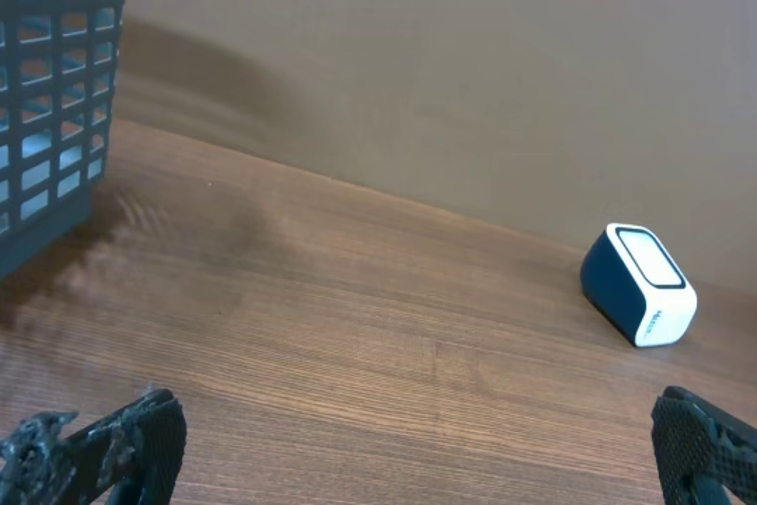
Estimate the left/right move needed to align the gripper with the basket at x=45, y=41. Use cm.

21.4 centimetres to the left.

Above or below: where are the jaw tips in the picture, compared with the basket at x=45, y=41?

Below.

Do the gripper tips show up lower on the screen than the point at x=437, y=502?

No.

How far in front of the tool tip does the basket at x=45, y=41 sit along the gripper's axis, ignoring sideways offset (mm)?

212 millimetres.

